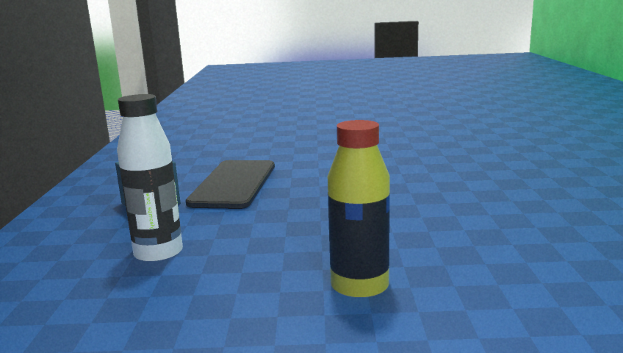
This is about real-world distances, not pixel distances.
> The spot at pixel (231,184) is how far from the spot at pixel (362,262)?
Approx. 27 centimetres.
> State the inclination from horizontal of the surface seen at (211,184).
Approx. 0 degrees.
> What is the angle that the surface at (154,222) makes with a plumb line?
Approx. 0 degrees.
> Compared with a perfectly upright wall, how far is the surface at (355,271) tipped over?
Approx. 0 degrees.
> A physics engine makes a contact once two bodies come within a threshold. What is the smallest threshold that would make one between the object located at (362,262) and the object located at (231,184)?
Approx. 17 centimetres.
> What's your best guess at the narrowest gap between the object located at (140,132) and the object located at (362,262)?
Approx. 14 centimetres.
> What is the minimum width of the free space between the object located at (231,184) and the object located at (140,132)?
Approx. 8 centimetres.
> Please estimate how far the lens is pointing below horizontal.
Approx. 19 degrees.
